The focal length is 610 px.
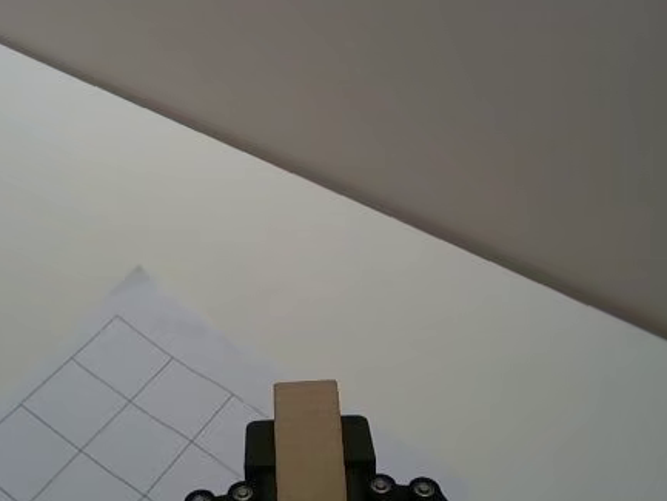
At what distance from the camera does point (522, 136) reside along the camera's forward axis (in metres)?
0.349

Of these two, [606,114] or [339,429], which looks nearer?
[339,429]

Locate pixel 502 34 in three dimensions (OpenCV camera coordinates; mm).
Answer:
(86, -110, 322)

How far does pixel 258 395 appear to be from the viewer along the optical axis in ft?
1.007

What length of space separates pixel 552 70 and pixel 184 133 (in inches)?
9.79

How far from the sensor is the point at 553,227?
14.74 inches

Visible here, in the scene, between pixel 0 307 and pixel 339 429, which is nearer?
pixel 339 429

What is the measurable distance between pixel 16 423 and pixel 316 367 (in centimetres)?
15.1

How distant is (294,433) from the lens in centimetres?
16.1

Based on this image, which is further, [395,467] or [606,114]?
[606,114]

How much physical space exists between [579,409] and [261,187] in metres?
0.236

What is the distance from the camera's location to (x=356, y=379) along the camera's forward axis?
1.059 feet

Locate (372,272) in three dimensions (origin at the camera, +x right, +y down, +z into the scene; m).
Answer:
(0.023, 0.014, 0.375)

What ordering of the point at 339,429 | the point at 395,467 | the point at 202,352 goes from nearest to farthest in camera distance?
the point at 339,429 < the point at 395,467 < the point at 202,352

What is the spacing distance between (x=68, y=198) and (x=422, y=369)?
24.2 centimetres

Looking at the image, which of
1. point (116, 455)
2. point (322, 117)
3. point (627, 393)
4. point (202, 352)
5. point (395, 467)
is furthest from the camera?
point (322, 117)

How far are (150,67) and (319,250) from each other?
0.195 meters

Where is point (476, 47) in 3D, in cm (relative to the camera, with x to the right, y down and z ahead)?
(7.5, -10.7, 33.1)

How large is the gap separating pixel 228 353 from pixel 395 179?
0.539 feet

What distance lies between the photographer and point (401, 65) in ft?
1.170

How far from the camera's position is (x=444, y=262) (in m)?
0.389

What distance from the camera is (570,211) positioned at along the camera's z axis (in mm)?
364

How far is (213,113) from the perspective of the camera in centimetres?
44.1
